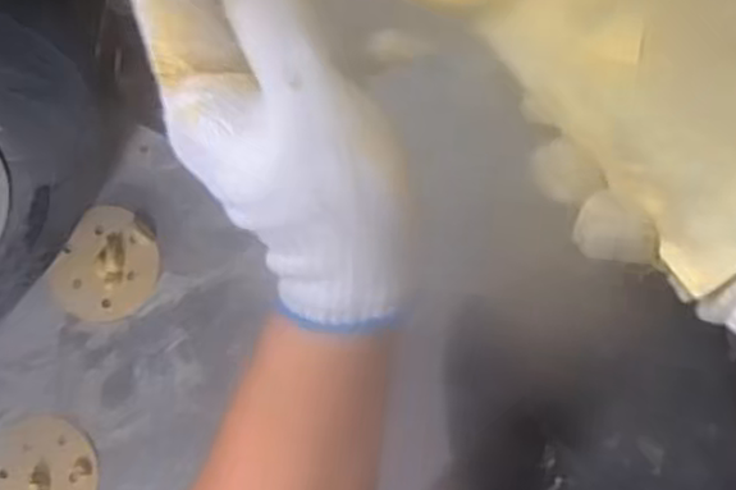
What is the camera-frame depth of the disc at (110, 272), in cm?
91.5
